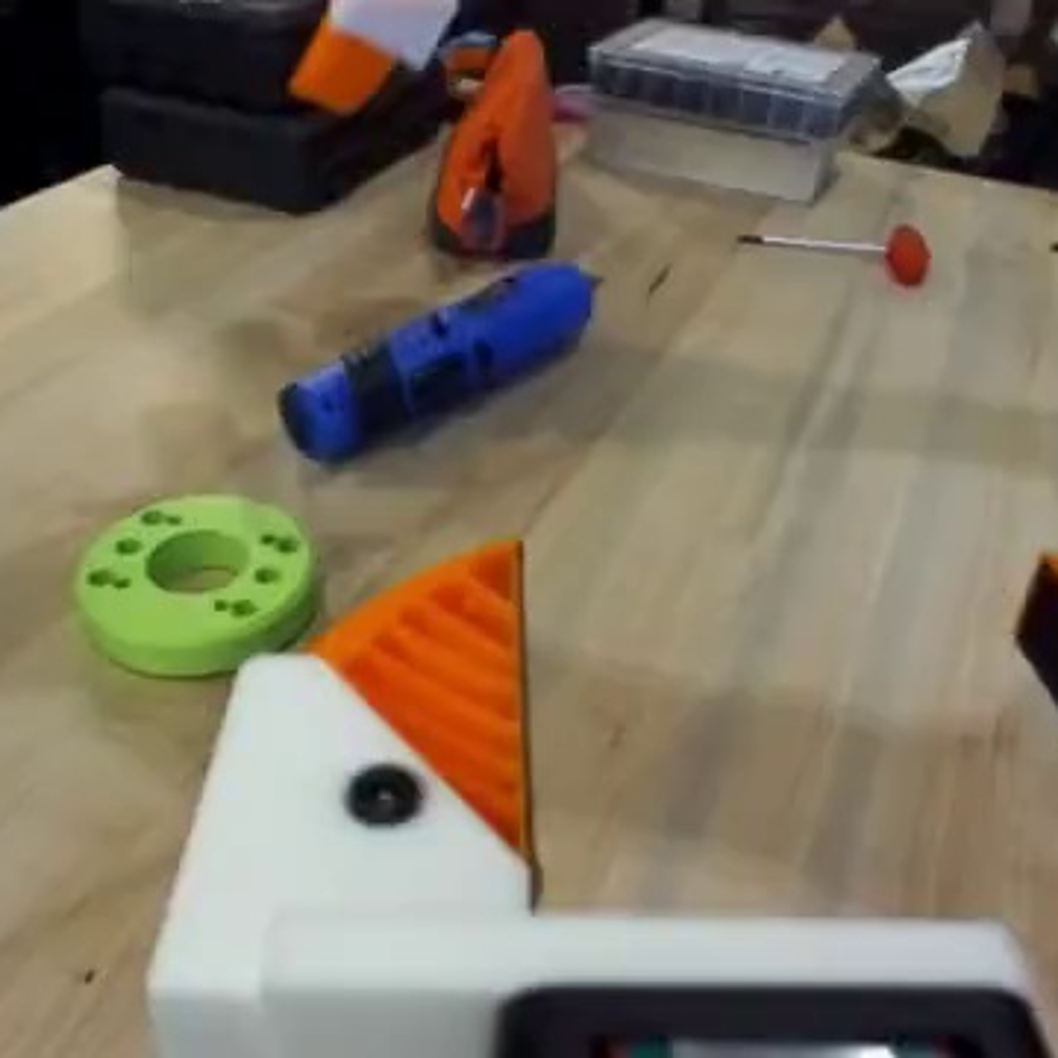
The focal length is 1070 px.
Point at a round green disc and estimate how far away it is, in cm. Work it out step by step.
Pixel: (195, 577)
Opposite edges: (74, 586), (318, 586)
Apparent size = 318 - 74 = 244 px
Physical size ≈ 8.8 cm
Depth = focal length · physical size / apparent size = 1070 · 8.8 / 244 = 38.6 cm
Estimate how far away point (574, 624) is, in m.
0.42
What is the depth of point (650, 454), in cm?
52.5
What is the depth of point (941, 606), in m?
0.45
